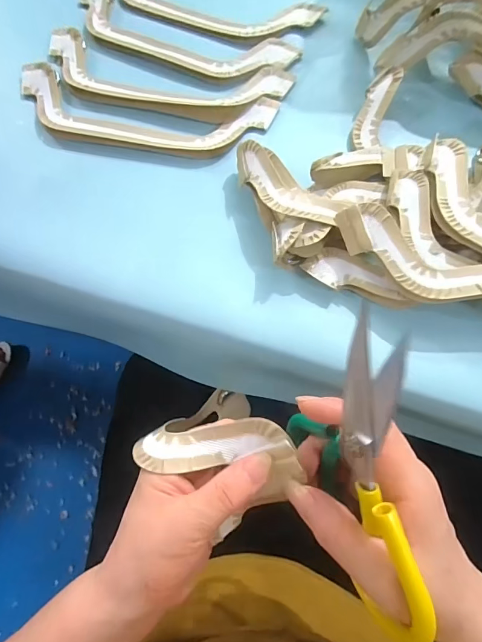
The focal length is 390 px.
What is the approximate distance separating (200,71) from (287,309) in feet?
0.926

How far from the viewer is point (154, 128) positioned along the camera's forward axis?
1.291 feet

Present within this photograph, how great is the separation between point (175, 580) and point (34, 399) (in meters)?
0.958

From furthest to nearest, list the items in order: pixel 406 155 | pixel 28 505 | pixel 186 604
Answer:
pixel 28 505 > pixel 406 155 > pixel 186 604

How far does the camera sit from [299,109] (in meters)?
0.401

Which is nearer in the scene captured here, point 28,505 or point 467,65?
point 467,65

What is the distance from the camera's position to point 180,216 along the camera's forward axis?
371mm

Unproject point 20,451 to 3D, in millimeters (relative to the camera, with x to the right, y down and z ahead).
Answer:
(-555, 329, 982)

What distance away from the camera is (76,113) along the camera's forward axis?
39.7 cm

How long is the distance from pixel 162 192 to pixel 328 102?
19.6 cm

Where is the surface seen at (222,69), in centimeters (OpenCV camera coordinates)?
(-1.9, -26.6, 41.2)

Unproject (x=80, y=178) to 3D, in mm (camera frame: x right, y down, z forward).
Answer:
(-159, -141, 387)

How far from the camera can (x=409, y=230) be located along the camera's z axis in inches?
12.52

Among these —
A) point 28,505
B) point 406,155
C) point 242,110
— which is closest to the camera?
point 406,155

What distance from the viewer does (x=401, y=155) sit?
35.7 centimetres

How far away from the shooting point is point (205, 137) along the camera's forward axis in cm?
38.4

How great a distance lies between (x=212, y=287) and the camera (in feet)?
1.127

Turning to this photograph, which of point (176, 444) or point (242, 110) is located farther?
point (242, 110)

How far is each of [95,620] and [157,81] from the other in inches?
18.24

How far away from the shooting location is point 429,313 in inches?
12.46

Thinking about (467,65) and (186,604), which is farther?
(467,65)

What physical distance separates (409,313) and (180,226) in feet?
0.714

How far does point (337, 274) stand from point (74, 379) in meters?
0.910
